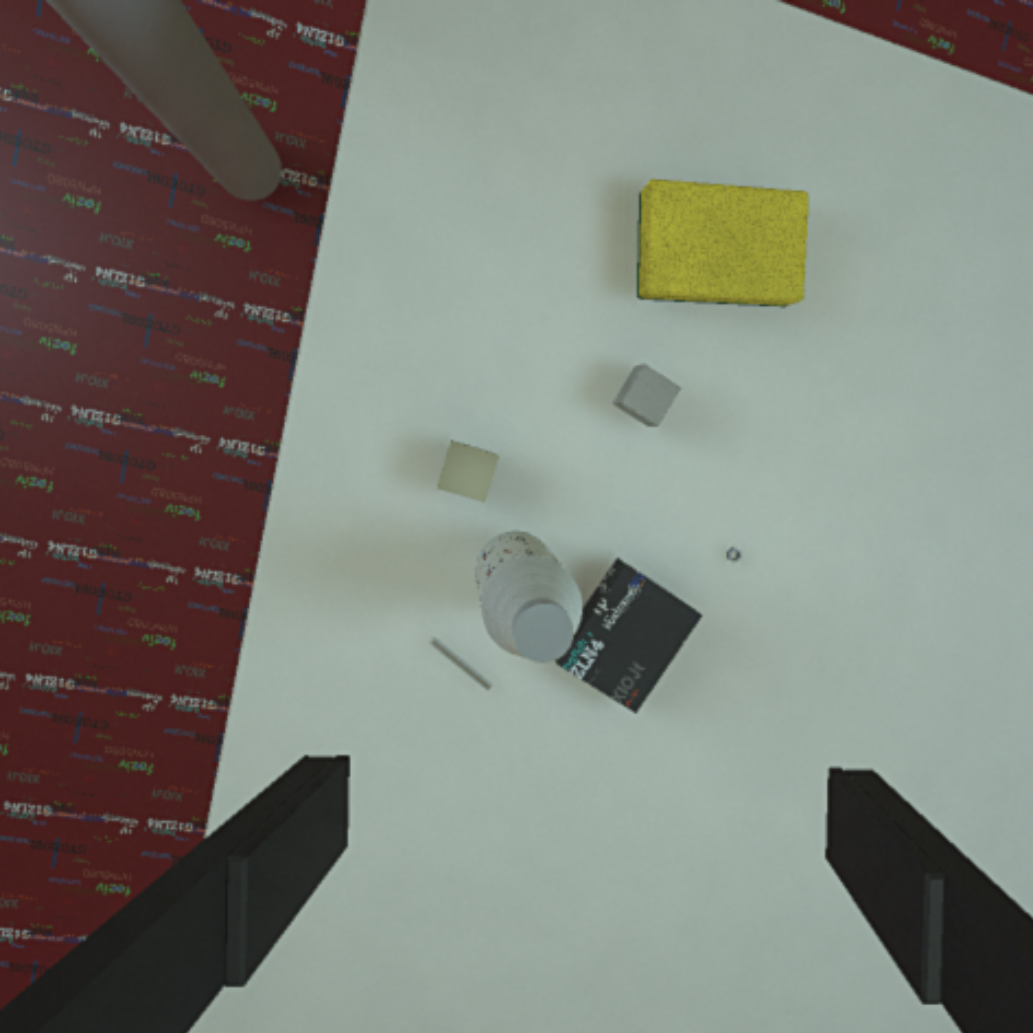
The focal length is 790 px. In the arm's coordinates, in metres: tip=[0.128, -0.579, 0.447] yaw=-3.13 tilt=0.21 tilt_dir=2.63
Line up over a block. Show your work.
Block: at (467, 471)
Going straight down, the gripper lands at: (482, 516)
Gap right in the image: about -0.012 m
Gap up in the image: about 0.033 m
Image right, in the arm's axes = (cos(yaw), sin(yaw)) = (cos(-3.13), sin(-3.13)) = (-1.000, -0.012)
Image up, in the arm's axes = (-sin(yaw), cos(yaw)) = (0.012, -1.000)
Move = gap right * image right + gap up * image up = -0.012 * (-1.000, -0.012) + 0.033 * (0.012, -1.000) = (0.012, -0.033) m
Goal = tip + move = (0.128, -0.579) + (0.012, -0.033) = (0.140, -0.612) m
Length of the move = sqrt(0.012^2 + (-0.033)^2) = 0.035 m
Lined up to begin with (within 0.02 m)? 0.035 >= 0.02, so no
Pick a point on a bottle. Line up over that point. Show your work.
Bottle: at (526, 594)
Going straight down, the gripper lands at: (482, 516)
Gap right in the image: about 0.017 m
Gap up in the image: about -0.024 m
Image right, in the arm's axes = (cos(yaw), sin(yaw)) = (cos(-3.13), sin(-3.13)) = (-1.000, -0.012)
Image up, in the arm's axes = (-sin(yaw), cos(yaw)) = (0.012, -1.000)
Move = gap right * image right + gap up * image up = 0.017 * (-1.000, -0.012) + (-0.024) * (0.012, -1.000) = (-0.017, 0.024) m
Goal = tip + move = (0.128, -0.579) + (-0.017, 0.024) = (0.111, -0.555) m
Length of the move = sqrt((-0.017)^2 + 0.024^2) = 0.029 m
Lined up to begin with (within 0.02 m)? 0.029 >= 0.02, so no
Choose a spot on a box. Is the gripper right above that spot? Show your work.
Box: at (629, 635)
Going straight down, the gripper lands at: (482, 516)
Gap right in the image: about 0.101 m
Gap up in the image: about -0.080 m
Image right, in the arm's axes = (cos(yaw), sin(yaw)) = (cos(-3.13), sin(-3.13)) = (-1.000, -0.012)
Image up, in the arm's axes = (-sin(yaw), cos(yaw)) = (0.012, -1.000)
Move = gap right * image right + gap up * image up = 0.101 * (-1.000, -0.012) + (-0.080) * (0.012, -1.000) = (-0.102, 0.079) m
Goal = tip + move = (0.128, -0.579) + (-0.102, 0.079) = (0.026, -0.500) m
Length of the move = sqrt((-0.102)^2 + 0.079^2) = 0.129 m
Lined up (within 0.02 m)? 0.129 >= 0.02, so no
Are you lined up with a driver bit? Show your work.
Driver bit: at (460, 664)
Going straight down, the gripper lands at: (482, 516)
Gap right in the image: about -0.014 m
Gap up in the image: about -0.104 m
Image right, in the arm's axes = (cos(yaw), sin(yaw)) = (cos(-3.13), sin(-3.13)) = (-1.000, -0.012)
Image up, in the arm's axes = (-sin(yaw), cos(yaw)) = (0.012, -1.000)
Move = gap right * image right + gap up * image up = -0.014 * (-1.000, -0.012) + (-0.104) * (0.012, -1.000) = (0.013, 0.104) m
Goal = tip + move = (0.128, -0.579) + (0.013, 0.104) = (0.141, -0.475) m
Length of the move = sqrt(0.013^2 + 0.104^2) = 0.105 m
Lined up (within 0.02 m)? 0.105 >= 0.02, so no
